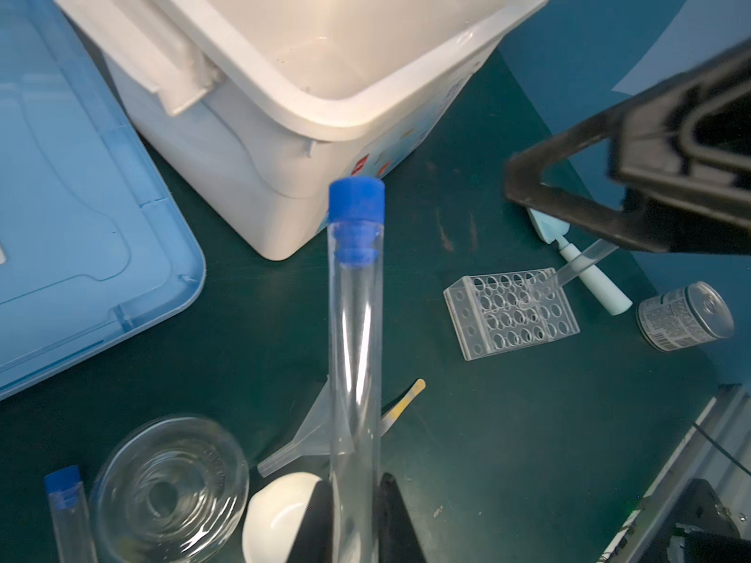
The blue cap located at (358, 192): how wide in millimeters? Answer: Roughly 15mm
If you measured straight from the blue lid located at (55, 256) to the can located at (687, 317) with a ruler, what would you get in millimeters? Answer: Roughly 643mm
